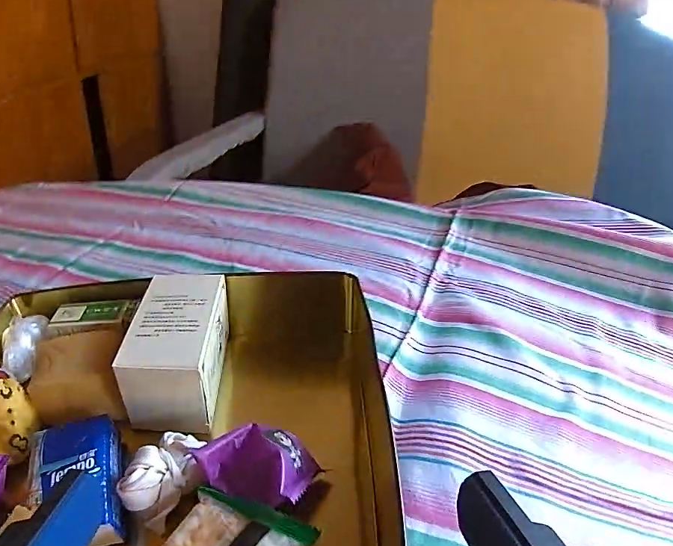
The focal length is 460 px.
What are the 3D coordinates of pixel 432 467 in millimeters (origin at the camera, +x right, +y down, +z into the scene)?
(56, 107, 238)

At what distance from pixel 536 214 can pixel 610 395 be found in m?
0.247

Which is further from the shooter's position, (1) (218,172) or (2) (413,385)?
(1) (218,172)

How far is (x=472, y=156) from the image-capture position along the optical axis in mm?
915

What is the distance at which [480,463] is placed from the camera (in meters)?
0.241

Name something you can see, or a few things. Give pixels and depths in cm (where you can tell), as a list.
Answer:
- gold tin [320,381]: 29.3 cm
- blue tissue pack [79,461]
- white box [170,358]: 22.6 cm

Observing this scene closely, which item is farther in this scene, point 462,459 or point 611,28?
point 611,28

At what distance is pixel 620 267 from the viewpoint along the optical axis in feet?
1.363

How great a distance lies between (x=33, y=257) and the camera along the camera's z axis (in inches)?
17.91

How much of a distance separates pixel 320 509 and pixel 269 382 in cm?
10.1

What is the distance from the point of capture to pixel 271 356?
12.33 inches

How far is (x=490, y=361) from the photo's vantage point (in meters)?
0.319

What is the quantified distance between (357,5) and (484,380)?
2.999ft

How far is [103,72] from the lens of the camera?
1096 mm

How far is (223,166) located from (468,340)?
87.8cm

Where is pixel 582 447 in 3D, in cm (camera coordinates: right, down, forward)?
(16.4, 10.6, 25.4)

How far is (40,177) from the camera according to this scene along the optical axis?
3.202ft

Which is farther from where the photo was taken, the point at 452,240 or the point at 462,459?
the point at 452,240
